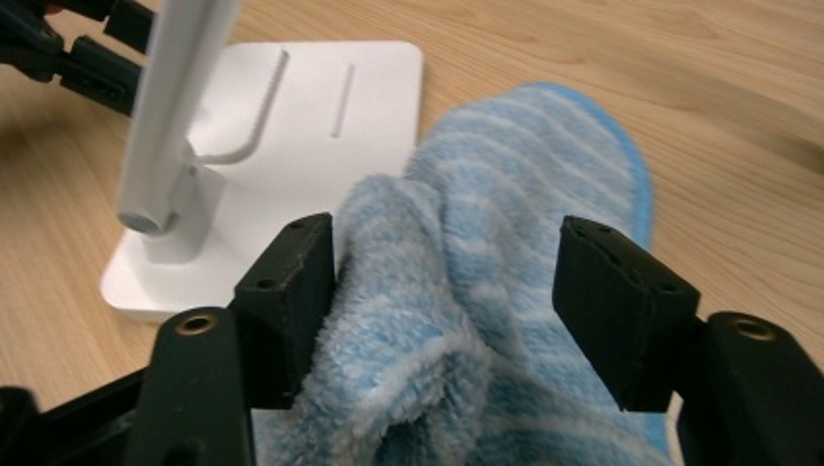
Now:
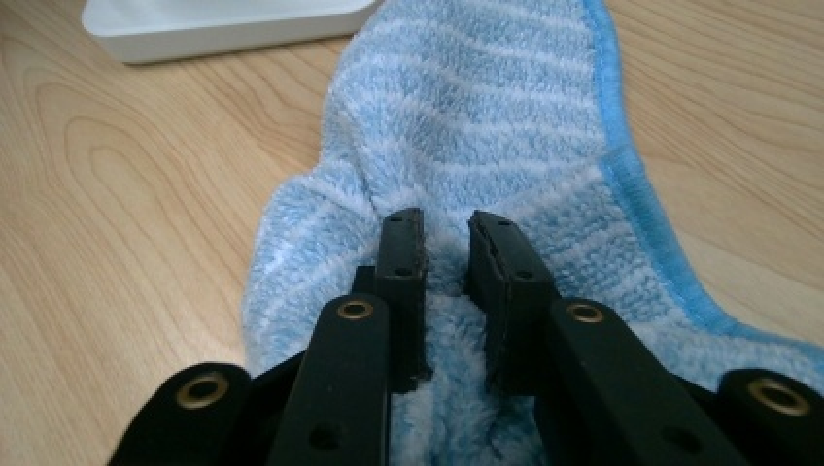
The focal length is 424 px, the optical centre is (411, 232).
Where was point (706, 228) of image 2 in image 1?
hidden
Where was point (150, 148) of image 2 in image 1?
hidden
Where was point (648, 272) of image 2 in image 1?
hidden
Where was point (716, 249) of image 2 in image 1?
hidden
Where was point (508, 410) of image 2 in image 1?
out of view
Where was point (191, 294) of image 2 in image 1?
hidden
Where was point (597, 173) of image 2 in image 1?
hidden
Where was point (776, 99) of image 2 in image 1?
[807, 266]
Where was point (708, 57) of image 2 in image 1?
[742, 222]
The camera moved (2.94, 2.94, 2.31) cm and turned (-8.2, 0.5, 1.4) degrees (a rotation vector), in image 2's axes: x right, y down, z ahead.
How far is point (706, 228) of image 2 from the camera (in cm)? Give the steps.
Same point in image 1: hidden, so can't triangulate
Depth by eye ≈ 12.1 cm
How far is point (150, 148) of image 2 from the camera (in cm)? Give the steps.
Same point in image 1: hidden, so can't triangulate
Depth by eye ≈ 15.8 cm
